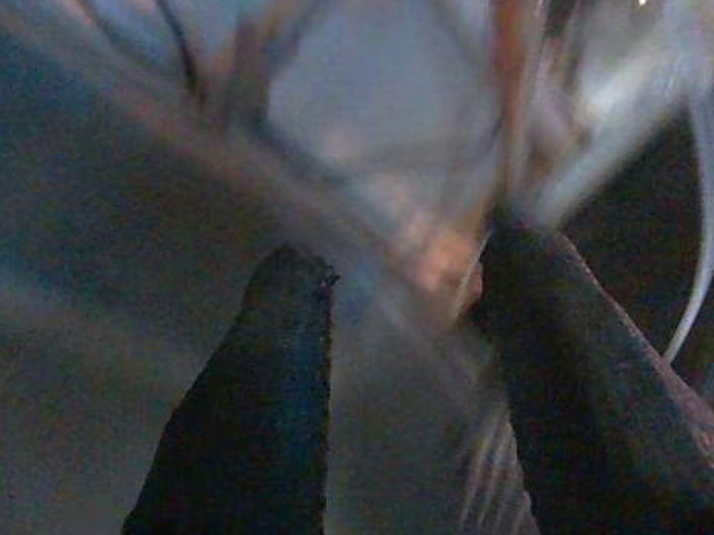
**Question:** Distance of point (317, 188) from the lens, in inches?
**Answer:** ~21.8 inches

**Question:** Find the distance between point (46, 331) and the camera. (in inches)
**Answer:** ~17.1 inches

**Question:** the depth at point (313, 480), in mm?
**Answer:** ~66 millimetres

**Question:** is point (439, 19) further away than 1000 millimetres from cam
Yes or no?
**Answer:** no

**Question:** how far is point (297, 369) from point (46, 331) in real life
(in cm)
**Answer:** ~41.8 centimetres

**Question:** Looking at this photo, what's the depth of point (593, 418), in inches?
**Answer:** ~2.6 inches

